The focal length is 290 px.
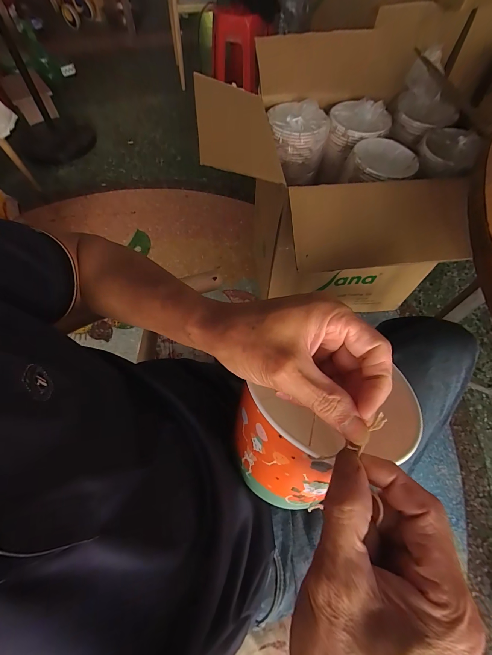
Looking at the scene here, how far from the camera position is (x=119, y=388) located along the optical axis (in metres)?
0.26

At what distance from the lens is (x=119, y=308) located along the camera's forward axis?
0.29 meters

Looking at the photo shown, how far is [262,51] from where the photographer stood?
2.843ft

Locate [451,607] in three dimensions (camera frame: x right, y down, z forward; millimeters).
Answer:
(90, 123, 127)

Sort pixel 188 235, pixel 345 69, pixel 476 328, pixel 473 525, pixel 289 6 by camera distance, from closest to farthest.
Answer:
1. pixel 473 525
2. pixel 345 69
3. pixel 476 328
4. pixel 188 235
5. pixel 289 6

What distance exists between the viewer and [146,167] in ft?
5.49

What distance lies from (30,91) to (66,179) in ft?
1.65

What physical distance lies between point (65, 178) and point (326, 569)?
1996mm

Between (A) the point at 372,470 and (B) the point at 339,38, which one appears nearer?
(A) the point at 372,470

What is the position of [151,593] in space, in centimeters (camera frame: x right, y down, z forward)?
(-6.8, 19.1, 20.7)

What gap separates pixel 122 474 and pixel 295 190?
0.61 meters

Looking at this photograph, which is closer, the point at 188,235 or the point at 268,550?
the point at 268,550

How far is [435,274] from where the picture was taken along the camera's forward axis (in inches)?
49.56

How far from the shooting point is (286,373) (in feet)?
0.57

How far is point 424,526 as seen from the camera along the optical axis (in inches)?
5.73

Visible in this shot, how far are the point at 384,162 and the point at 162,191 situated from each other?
1.17m

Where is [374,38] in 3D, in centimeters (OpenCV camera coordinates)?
(38.4, -86.9, 86.7)

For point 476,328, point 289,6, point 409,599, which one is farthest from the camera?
point 289,6

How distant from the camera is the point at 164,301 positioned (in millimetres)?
244

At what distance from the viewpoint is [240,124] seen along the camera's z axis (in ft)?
2.63

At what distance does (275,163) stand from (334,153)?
0.16m

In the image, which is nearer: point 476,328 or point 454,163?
point 454,163

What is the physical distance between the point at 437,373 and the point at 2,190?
2.08 m
